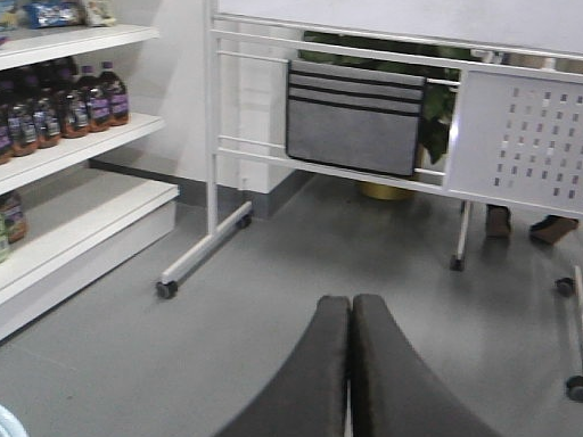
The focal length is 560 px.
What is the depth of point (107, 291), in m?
1.740
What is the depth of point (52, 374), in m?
1.405
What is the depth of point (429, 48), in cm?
171.8
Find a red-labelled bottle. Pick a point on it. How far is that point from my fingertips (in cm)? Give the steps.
Where the fingertips would meet: pixel (349, 337), depth ~ 12.0 cm
Red-labelled bottle: pixel (96, 99), depth ~ 174.7 cm
Forward = object depth - fingertip depth = 174.7 - 12.0 = 162.7 cm
Right of the fingertips ~ -77.7 cm
Down from the fingertips ~ -33.2 cm
Straight-line distance = sqrt(forward**2 + right**2 + down**2) = sqrt(162.7**2 + (-77.7)**2 + (-33.2)**2) = 183.3 cm
